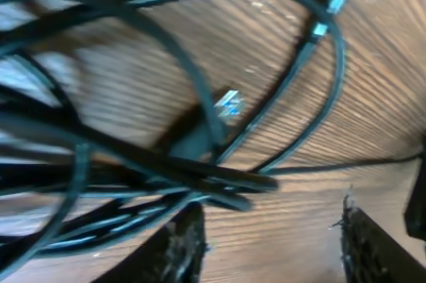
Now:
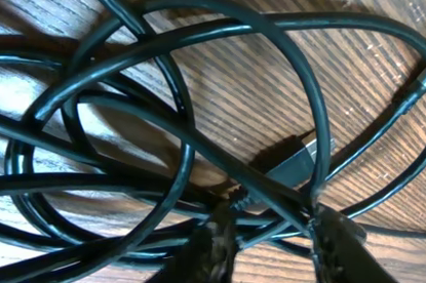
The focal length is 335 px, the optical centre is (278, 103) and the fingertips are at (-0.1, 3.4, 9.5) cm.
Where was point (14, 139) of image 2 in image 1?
out of view
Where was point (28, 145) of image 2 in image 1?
out of view
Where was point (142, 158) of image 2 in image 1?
[42, 152]
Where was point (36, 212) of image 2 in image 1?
out of view
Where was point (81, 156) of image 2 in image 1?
out of view
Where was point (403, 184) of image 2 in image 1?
[320, 125]
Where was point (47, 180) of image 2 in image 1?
out of view
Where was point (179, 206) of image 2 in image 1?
[94, 190]
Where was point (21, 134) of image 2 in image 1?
out of view
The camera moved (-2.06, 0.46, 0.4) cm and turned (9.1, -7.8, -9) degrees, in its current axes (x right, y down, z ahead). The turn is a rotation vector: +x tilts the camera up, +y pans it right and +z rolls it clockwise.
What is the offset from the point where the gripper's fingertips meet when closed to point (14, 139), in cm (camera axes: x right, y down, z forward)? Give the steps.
In image 1: out of view, so can't triangulate
Depth: about 9.6 cm
Right of the camera = (x - centre x) * depth / focal length = (14 - 278) * 9.6 / 335 = -7.6 cm
Down from the camera = (y - centre y) * depth / focal length = (139 - 103) * 9.6 / 335 = 1.0 cm
Offset = (right, down, depth) - fingertips = (-7.6, 1.0, 9.6) - (-0.1, 3.4, 9.5) = (-7.5, -2.4, 0.1) cm
Between the fingers? no
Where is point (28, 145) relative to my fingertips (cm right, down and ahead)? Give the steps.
In image 1: out of view, so can't triangulate
Depth: about 9.8 cm
Right of the camera = (x - centre x) * depth / focal length = (28 - 278) * 9.8 / 335 = -7.3 cm
Down from the camera = (y - centre y) * depth / focal length = (145 - 103) * 9.8 / 335 = 1.2 cm
Offset = (right, down, depth) - fingertips = (-7.3, 1.2, 9.8) - (-0.1, 3.4, 9.5) = (-7.2, -2.2, 0.3) cm
Between the fingers? no
